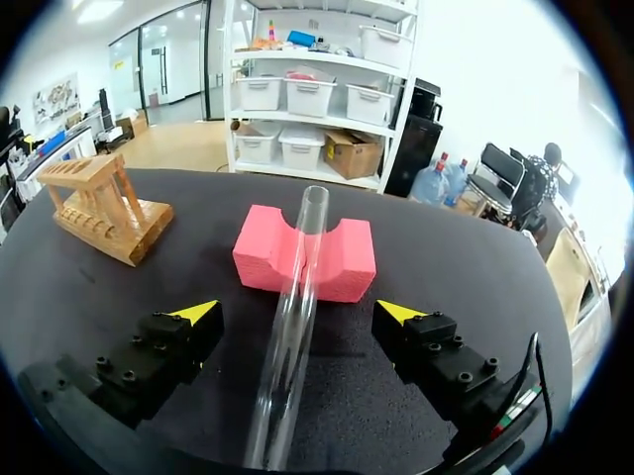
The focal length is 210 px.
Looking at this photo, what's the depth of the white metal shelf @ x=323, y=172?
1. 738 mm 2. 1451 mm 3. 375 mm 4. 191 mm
2. 1451 mm
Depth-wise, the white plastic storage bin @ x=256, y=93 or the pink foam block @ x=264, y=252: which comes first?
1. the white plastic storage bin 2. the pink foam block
2. the pink foam block
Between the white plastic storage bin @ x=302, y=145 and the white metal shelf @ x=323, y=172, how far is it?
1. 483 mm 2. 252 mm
2. 252 mm
